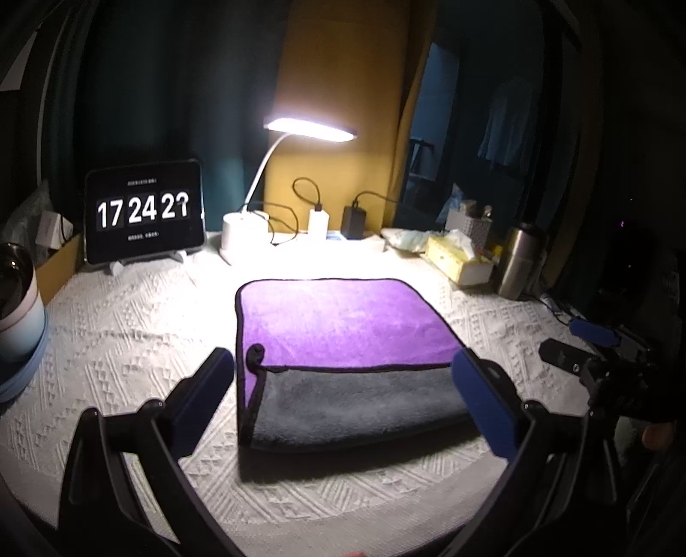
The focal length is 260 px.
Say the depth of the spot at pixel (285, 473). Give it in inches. 6.6 in
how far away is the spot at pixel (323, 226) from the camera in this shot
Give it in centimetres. 51.8 cm
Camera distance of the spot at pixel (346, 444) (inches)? 7.4 in
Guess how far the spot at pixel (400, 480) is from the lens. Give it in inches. 6.8 in
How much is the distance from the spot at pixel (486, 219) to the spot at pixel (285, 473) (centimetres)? 70.7 cm
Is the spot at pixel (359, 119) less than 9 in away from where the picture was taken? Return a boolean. false
